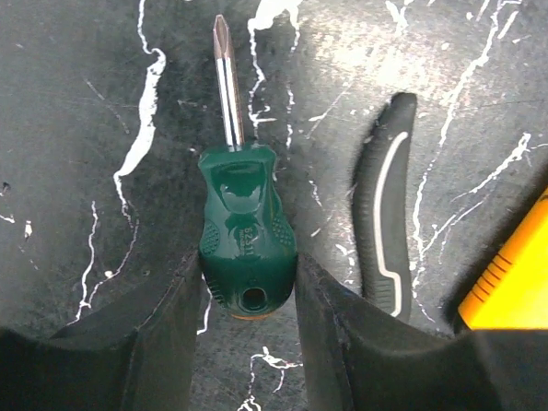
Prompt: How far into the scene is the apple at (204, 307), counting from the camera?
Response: I can't spot any apple.

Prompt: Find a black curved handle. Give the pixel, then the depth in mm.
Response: (386, 208), 146 millimeters

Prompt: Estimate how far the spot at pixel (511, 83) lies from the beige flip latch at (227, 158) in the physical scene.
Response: This photo doesn't show any beige flip latch.

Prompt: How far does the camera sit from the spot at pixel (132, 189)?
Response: 152 millimeters

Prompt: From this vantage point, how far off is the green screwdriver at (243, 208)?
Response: 127 millimeters

